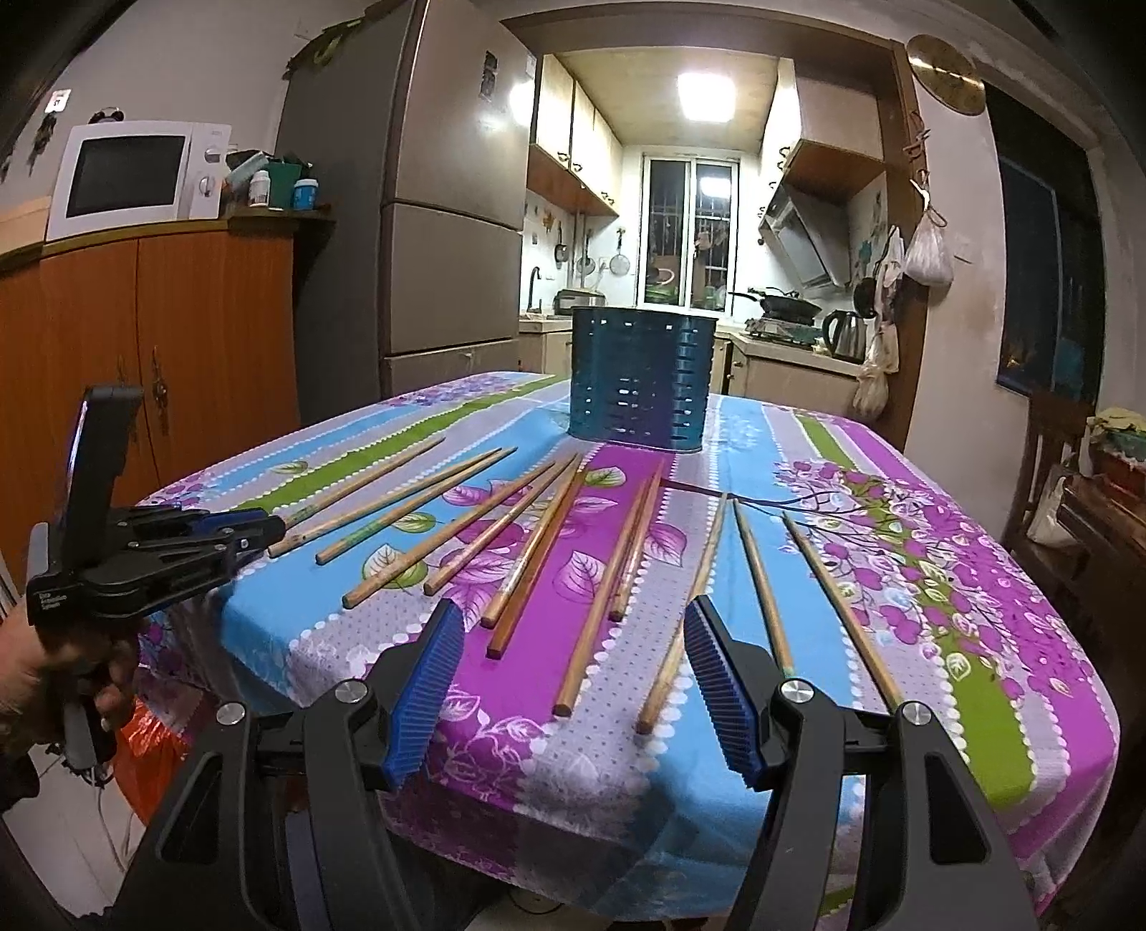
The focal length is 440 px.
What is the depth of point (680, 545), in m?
0.265
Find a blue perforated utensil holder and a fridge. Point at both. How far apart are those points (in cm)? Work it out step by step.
Blue perforated utensil holder: pixel (642, 367), depth ≈ 42.0 cm
Fridge: pixel (412, 134), depth ≈ 68.4 cm
Difference in the image plane ≈ 77.4 cm
Depth difference = 68.4 − 42.0 = 26.4 cm
Total distance = √(difference in the image plane² + depth difference²) = √(77.4² + 26.4²) = 81.8 cm
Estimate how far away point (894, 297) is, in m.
1.065
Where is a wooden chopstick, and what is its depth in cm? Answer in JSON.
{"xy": [670, 664], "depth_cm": 17.0}
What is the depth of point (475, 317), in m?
1.096
